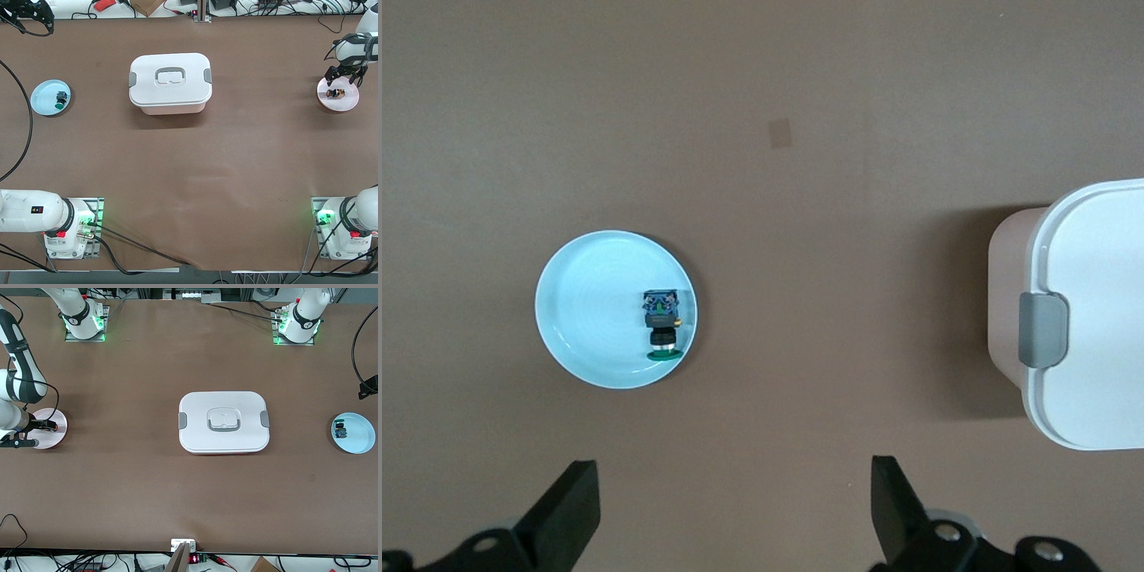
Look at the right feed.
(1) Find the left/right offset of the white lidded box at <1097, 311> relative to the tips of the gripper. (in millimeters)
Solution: 282 millimeters to the right
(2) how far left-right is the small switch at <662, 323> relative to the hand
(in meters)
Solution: 0.105 meters to the left
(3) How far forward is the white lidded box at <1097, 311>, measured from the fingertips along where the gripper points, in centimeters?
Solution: 21.6 centimeters
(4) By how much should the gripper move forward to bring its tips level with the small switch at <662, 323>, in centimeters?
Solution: 34.6 centimeters
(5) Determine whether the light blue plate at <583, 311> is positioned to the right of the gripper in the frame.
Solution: no
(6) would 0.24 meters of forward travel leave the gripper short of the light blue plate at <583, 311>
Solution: yes
